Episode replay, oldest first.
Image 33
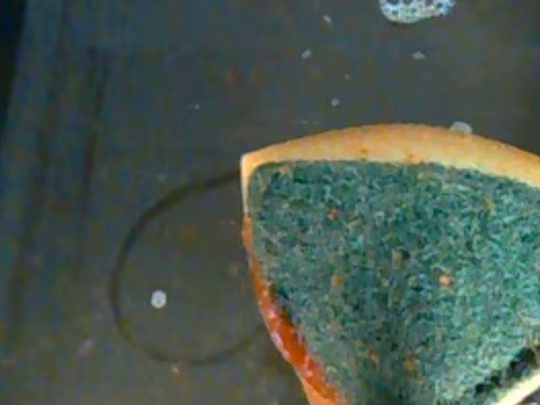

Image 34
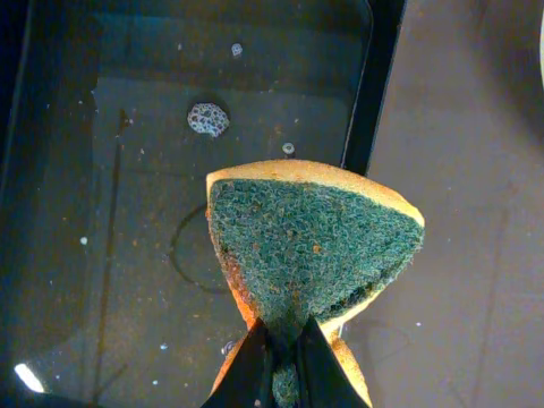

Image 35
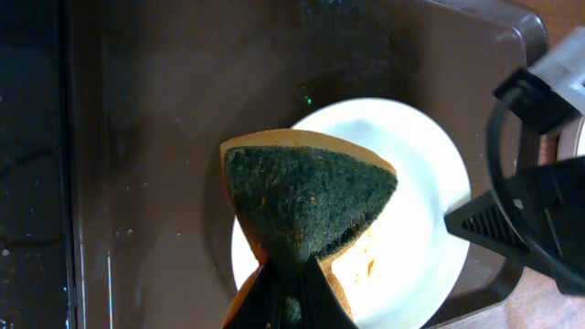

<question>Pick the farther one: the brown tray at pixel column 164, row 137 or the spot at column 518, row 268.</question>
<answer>The spot at column 518, row 268.</answer>
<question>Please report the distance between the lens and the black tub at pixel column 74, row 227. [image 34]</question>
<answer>198 mm.</answer>
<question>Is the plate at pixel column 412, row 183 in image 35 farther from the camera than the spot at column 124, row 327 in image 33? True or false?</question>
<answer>True.</answer>
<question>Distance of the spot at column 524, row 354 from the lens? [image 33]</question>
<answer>82 mm.</answer>
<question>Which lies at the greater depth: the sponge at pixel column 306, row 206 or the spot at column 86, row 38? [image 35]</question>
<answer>The spot at column 86, row 38.</answer>
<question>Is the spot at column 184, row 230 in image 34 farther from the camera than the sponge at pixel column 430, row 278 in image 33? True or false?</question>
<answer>True.</answer>
